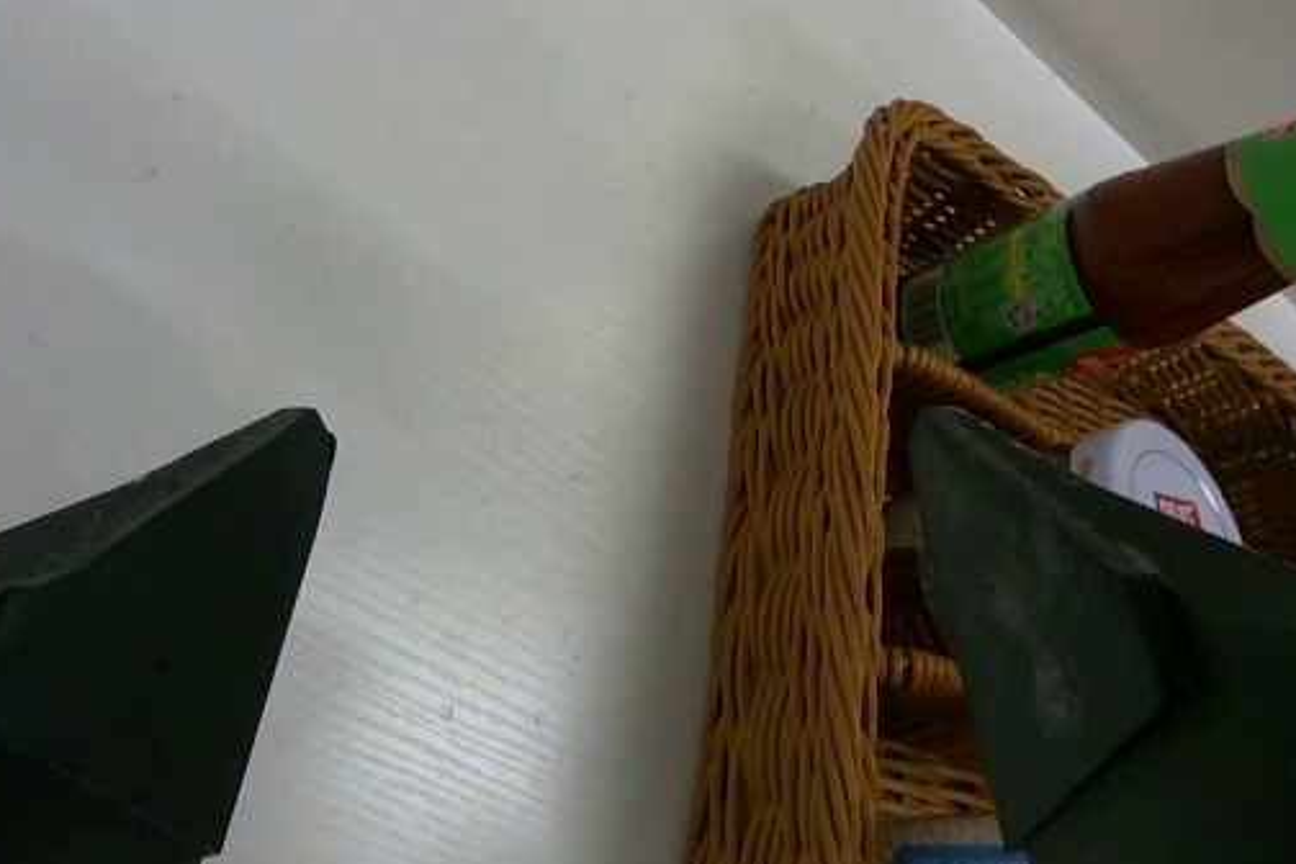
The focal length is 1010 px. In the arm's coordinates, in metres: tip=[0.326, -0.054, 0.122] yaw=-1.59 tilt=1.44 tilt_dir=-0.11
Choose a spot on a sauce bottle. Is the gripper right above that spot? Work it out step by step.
Sauce bottle: pixel (1166, 248)
Going straight down, the gripper lands at: (346, 591)
Offset right in the image ≈ 0.169 m
Offset up in the image ≈ 0.093 m
Image right, in the arm's axes = (cos(yaw), sin(yaw)) = (cos(-1.59), sin(-1.59)) = (-0.019, -1.000)
Image up, in the arm's axes = (-sin(yaw), cos(yaw)) = (1.000, -0.019)
Move = offset right * image right + offset up * image up = 0.169 * (-0.019, -1.000) + 0.093 * (1.000, -0.019) = (0.090, -0.171) m
Target = tip + move = (0.326, -0.054) + (0.090, -0.171) = (0.416, -0.225) m
Length of the move = sqrt(0.090^2 + (-0.171)^2) = 0.193 m
Lined up (within 0.02 m)? 0.193 >= 0.02, so no
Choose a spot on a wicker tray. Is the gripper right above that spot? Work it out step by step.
Wicker tray: pixel (839, 731)
Going straight down, the gripper lands at: (346, 591)
Offset right in the image ≈ 0.093 m
Offset up in the image ≈ -0.028 m
Image right, in the arm's axes = (cos(yaw), sin(yaw)) = (cos(-1.59), sin(-1.59)) = (-0.019, -1.000)
Image up, in the arm's axes = (-sin(yaw), cos(yaw)) = (1.000, -0.019)
Move = offset right * image right + offset up * image up = 0.093 * (-0.019, -1.000) + (-0.028) * (1.000, -0.019) = (-0.030, -0.092) m
Target = tip + move = (0.326, -0.054) + (-0.030, -0.092) = (0.296, -0.146) m
Length of the move = sqrt((-0.030)^2 + (-0.092)^2) = 0.097 m
Lined up (within 0.02 m)? 0.097 >= 0.02, so no
